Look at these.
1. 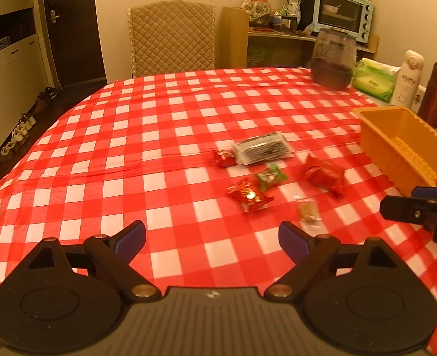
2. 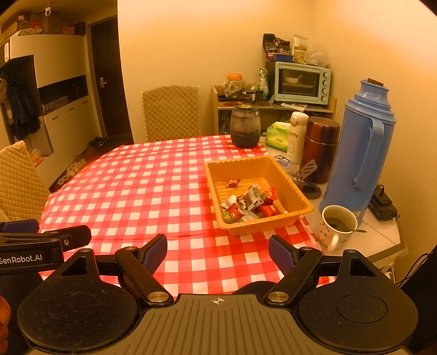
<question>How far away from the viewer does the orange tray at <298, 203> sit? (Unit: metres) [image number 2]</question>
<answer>Looks like 0.452 m.</answer>
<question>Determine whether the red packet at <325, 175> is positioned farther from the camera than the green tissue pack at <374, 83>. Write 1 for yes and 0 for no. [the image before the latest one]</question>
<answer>0</answer>
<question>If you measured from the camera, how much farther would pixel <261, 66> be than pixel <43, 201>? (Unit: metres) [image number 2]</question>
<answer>By about 0.499 m.</answer>
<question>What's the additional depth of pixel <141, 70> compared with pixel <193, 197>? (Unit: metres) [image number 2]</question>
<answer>Around 0.783 m, I think.</answer>
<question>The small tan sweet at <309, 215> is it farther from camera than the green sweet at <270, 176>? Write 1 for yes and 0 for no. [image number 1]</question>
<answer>0</answer>
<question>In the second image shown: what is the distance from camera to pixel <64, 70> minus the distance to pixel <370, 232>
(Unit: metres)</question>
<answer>Approximately 1.392 m.</answer>
